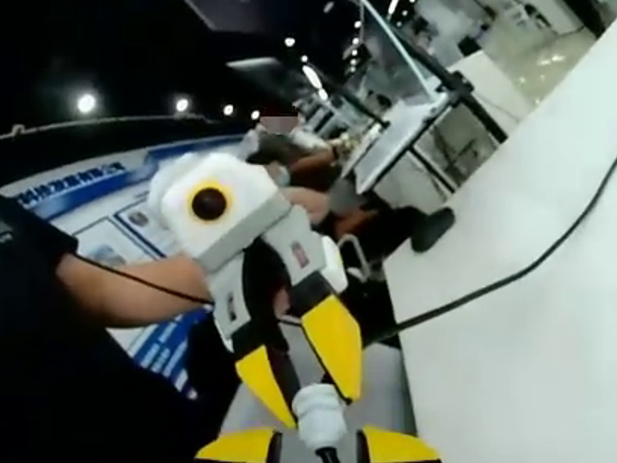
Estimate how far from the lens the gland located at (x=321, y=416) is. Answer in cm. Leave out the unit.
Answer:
10.2
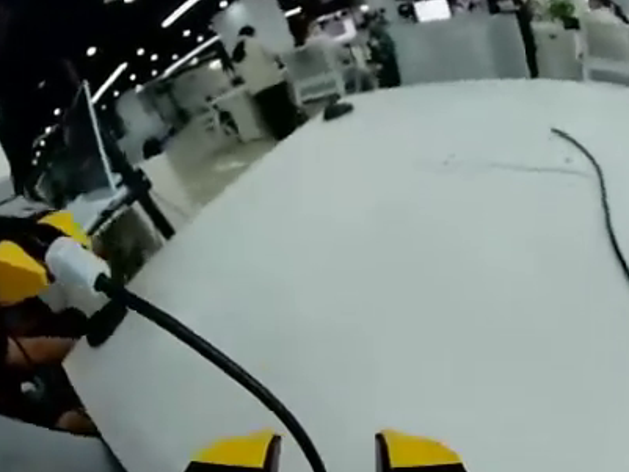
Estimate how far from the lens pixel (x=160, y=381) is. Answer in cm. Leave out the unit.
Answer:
33.3
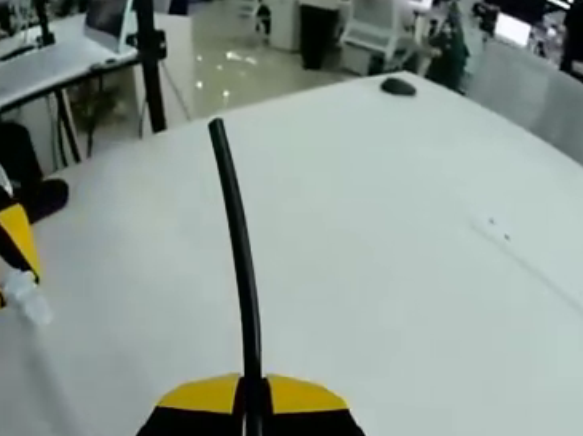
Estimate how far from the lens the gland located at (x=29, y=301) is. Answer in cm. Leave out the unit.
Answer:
12.1
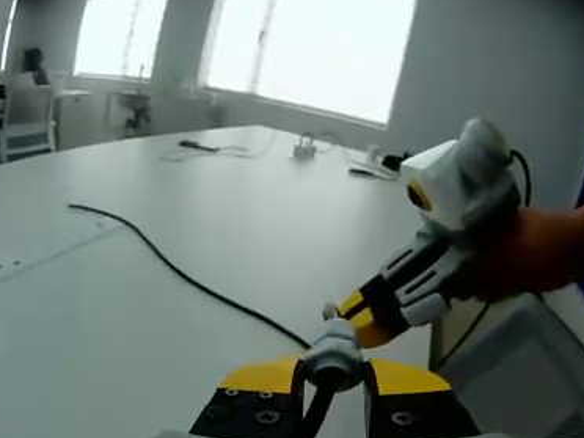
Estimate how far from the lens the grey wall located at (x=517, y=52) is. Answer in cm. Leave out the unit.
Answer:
172.5
